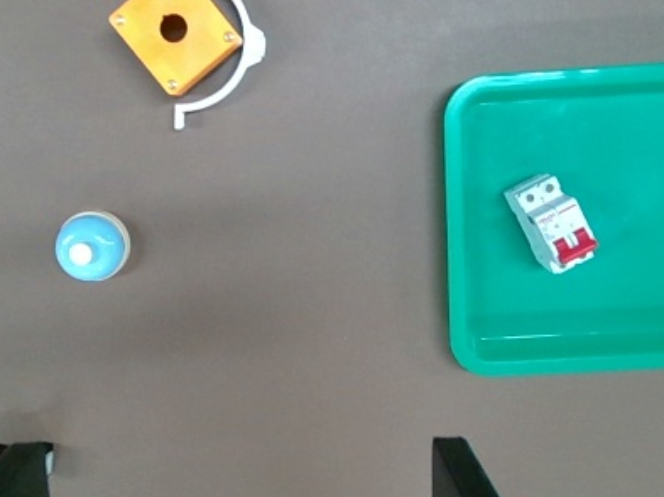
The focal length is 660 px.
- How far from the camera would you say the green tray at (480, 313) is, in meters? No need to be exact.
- 0.61 meters.
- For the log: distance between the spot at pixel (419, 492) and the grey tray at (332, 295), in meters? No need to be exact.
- I don't see a grey tray.
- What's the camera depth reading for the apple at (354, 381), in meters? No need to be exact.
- I can't answer that: there isn't an apple in the photo.
